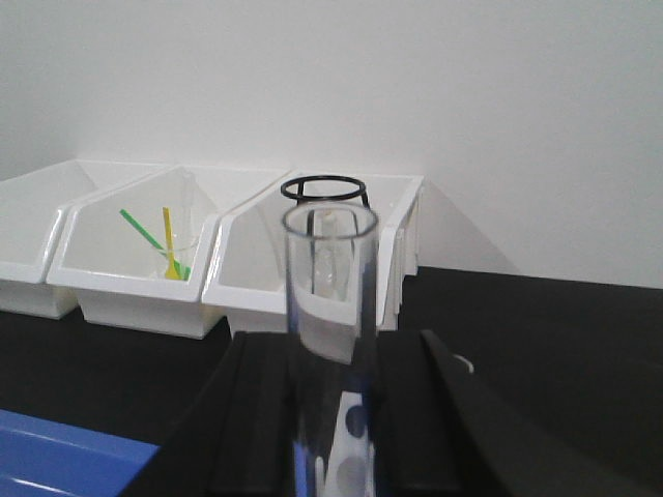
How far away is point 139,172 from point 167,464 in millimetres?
650

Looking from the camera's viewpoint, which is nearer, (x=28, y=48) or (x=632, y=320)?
(x=632, y=320)

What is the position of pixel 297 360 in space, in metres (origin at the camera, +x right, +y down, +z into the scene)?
(-0.006, 0.024, 0.094)

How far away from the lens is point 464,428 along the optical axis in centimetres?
7.3

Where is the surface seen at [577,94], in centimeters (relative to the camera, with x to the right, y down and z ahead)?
(24.4, -13.5, 50.4)

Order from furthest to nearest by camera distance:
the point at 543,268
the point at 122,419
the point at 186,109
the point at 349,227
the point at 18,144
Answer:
the point at 18,144 → the point at 186,109 → the point at 543,268 → the point at 122,419 → the point at 349,227

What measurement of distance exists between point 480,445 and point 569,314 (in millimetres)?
482

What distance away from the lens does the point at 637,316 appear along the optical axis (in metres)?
0.492

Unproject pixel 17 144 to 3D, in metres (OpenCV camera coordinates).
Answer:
(-0.434, -0.124, 0.721)

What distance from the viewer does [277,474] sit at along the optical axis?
0.069 metres

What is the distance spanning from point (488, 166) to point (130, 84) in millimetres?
441

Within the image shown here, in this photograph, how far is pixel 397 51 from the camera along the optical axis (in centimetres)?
53.7

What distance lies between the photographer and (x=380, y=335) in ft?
0.333

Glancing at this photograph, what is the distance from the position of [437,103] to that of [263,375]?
0.497 m

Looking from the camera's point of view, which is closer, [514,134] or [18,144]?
[514,134]

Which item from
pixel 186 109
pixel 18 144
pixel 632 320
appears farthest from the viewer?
pixel 18 144

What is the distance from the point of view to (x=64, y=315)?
1.710ft

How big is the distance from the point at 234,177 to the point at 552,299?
0.386m

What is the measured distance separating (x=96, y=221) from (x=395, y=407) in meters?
0.492

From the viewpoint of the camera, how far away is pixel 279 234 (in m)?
0.541

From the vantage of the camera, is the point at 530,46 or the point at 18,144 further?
the point at 18,144

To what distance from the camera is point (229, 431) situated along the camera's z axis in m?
0.077

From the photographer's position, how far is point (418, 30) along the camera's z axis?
52.4 centimetres
